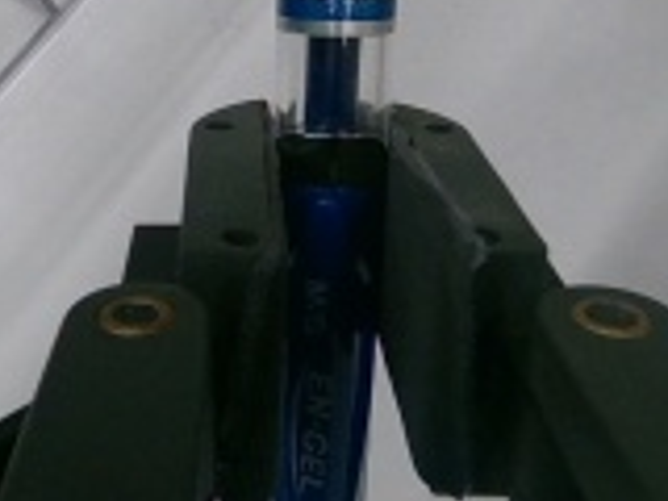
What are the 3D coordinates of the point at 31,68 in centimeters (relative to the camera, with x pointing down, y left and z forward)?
(-4.4, 7.3, 21.0)

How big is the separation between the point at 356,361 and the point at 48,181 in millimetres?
128

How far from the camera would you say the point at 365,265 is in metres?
0.09

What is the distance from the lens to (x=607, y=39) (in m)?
0.20

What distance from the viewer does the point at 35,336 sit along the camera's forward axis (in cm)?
19.1

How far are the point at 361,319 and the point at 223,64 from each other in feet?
0.41

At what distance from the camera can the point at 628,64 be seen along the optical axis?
197 millimetres

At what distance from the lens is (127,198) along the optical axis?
198 mm

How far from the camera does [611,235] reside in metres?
0.19

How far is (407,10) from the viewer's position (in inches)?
8.07

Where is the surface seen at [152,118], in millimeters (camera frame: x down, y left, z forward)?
(-30, 42, 203)

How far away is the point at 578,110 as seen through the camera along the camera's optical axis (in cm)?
19.5

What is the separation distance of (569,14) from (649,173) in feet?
0.13

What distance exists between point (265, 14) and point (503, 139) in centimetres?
6.2

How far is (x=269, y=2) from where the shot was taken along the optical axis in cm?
20.9

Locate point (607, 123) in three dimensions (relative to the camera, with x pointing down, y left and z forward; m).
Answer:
(-0.027, -0.057, 0.194)

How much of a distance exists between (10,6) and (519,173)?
0.386 feet
